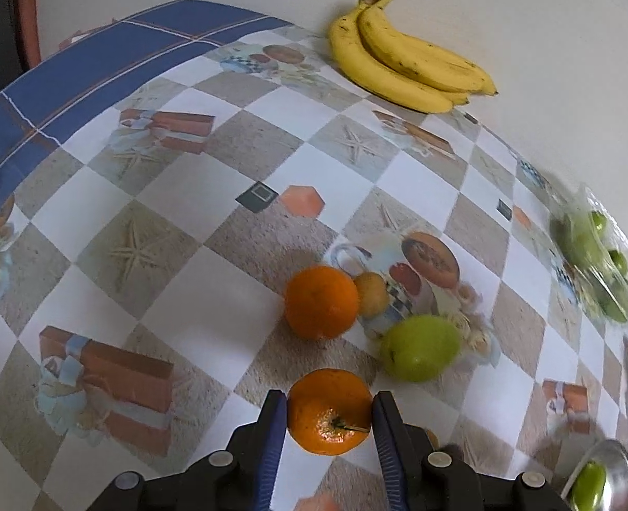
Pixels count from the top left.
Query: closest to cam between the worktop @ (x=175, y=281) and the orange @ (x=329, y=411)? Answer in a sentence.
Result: Between the worktop @ (x=175, y=281) and the orange @ (x=329, y=411), the one more in the foreground is the orange.
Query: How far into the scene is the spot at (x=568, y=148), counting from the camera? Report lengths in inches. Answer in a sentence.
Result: The spot at (x=568, y=148) is at a depth of 12.9 in.
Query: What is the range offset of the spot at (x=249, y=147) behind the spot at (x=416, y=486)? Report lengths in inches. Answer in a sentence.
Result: The range offset of the spot at (x=249, y=147) beyond the spot at (x=416, y=486) is 7.1 in.
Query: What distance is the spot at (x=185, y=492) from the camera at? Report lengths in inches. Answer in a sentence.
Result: The spot at (x=185, y=492) sits 2.1 in from the camera.
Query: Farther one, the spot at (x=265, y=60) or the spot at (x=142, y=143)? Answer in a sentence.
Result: Comparing the spot at (x=142, y=143) and the spot at (x=265, y=60), the more distant object is the spot at (x=265, y=60).
